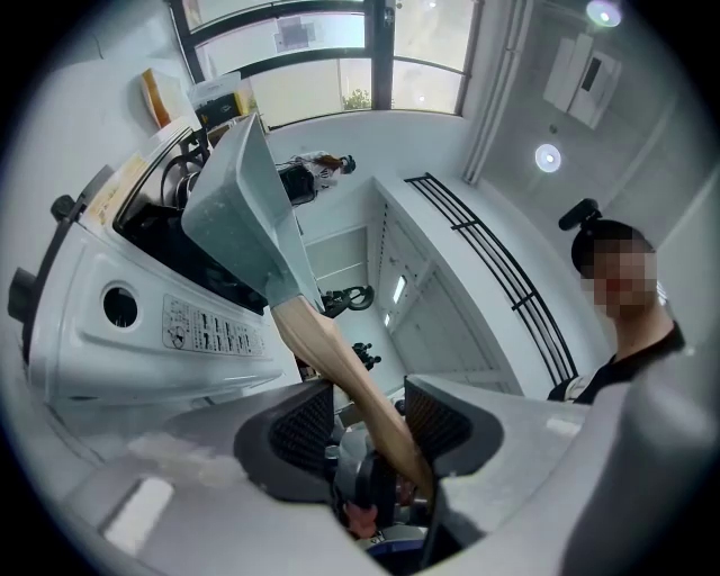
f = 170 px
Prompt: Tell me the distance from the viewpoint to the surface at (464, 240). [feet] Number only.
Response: 7.8

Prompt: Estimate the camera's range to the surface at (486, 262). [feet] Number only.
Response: 7.2

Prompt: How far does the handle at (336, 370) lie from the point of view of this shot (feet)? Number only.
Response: 0.4

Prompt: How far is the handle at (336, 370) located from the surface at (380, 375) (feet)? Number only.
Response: 20.4

